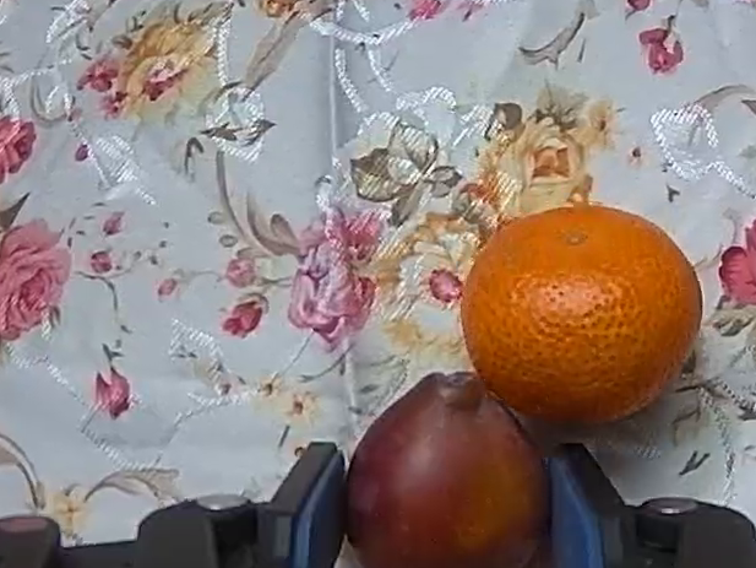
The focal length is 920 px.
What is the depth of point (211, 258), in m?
0.181
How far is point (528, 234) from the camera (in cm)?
15.1
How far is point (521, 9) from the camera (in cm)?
18.9
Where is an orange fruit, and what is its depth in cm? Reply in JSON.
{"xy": [580, 303], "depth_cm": 14.2}
